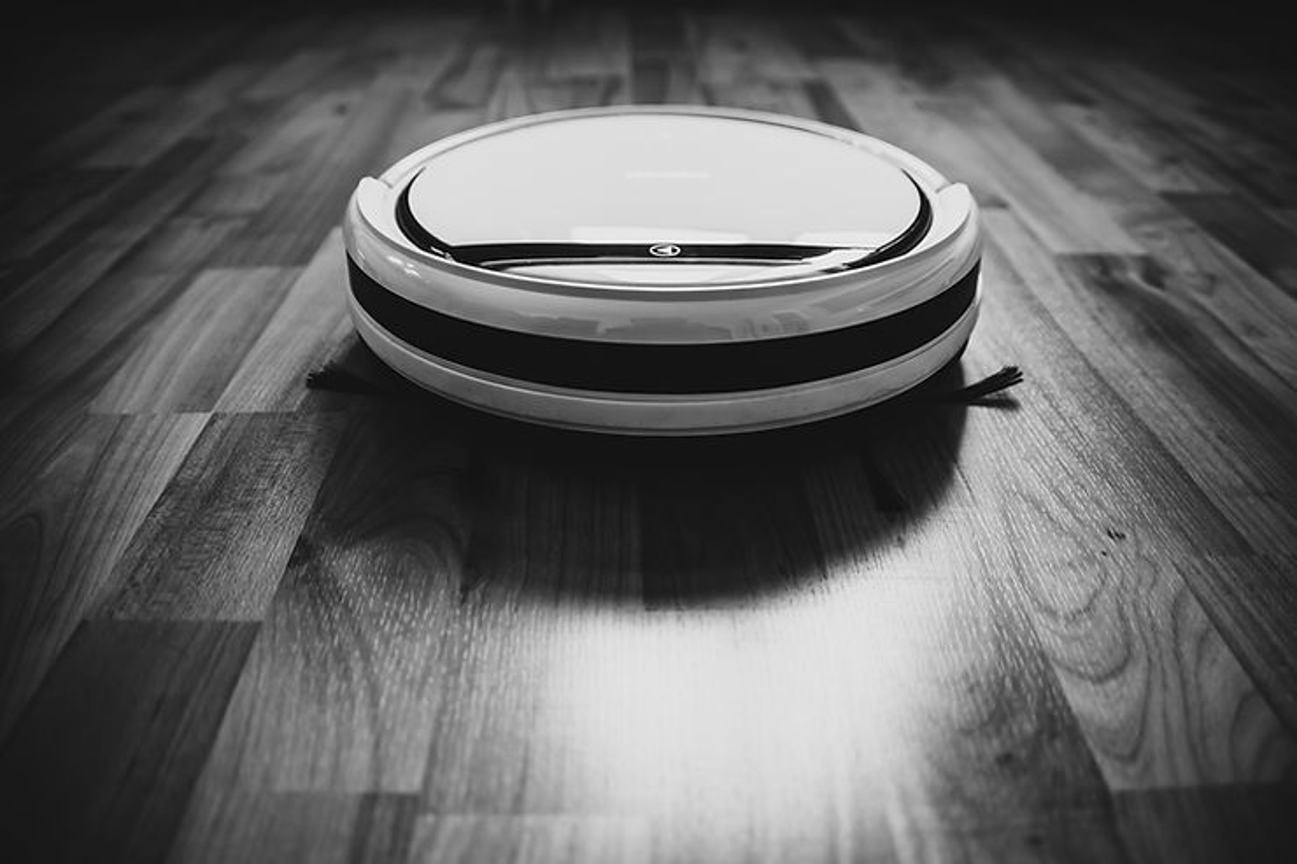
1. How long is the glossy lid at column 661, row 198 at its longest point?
282 mm.
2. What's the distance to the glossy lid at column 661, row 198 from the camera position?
827 mm.
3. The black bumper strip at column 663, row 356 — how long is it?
285 mm.
